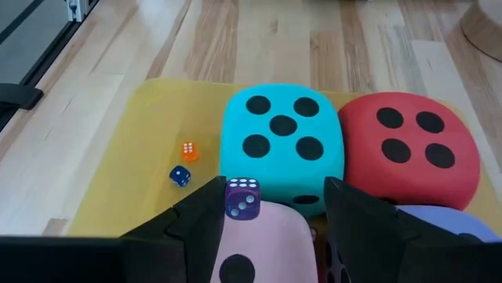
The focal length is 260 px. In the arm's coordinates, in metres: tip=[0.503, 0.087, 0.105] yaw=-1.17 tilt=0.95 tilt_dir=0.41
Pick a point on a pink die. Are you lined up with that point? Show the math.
Pink die: pixel (259, 248)
Where the gripper would land if lowered straight down: (272, 211)
Gap right in the image ≈ -0.008 m
Gap up in the image ≈ -0.018 m
Image right, in the arm's axes = (cos(yaw), sin(yaw)) = (cos(-1.17), sin(-1.17)) = (0.390, -0.921)
Image up, in the arm's axes = (-sin(yaw), cos(yaw)) = (0.921, 0.390)
Move = gap right × image right + gap up × image up = -0.008 × (0.390, -0.921) + (-0.018) × (0.921, 0.390) = (-0.020, 0.000) m
Goal = tip + move = (0.503, 0.087) + (-0.020, 0.000) = (0.483, 0.087) m
Distance to move = √((-0.020)² + 0.000²) = 0.02000 m
Lined up (within 0.02 m)? 0.02000 ≥ 0.02, so no
